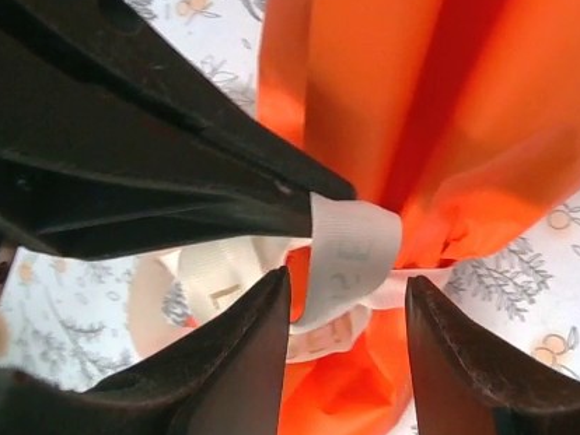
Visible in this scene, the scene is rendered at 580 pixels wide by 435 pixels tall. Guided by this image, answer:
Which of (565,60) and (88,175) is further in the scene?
(565,60)

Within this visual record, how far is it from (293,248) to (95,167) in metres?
0.065

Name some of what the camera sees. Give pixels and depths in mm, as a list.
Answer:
- ribbon (353,252): 143 mm

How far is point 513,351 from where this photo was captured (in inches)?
3.46

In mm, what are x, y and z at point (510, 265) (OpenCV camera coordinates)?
(93, 20, 225)

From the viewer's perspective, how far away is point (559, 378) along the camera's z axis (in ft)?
0.244

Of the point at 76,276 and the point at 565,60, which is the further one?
the point at 76,276

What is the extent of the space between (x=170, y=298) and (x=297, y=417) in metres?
0.139

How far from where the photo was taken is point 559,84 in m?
0.146

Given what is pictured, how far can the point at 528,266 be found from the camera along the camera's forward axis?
220 millimetres

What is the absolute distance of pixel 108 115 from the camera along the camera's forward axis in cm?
11.1

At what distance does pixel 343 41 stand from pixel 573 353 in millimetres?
157

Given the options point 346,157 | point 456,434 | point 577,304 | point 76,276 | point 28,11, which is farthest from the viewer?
point 76,276

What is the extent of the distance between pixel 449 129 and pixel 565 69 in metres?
0.038

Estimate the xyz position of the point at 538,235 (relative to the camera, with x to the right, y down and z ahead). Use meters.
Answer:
(0.102, 0.008, 0.217)

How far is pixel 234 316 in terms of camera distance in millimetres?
110

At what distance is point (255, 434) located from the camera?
9.8 cm

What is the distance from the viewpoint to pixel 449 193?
0.175 m
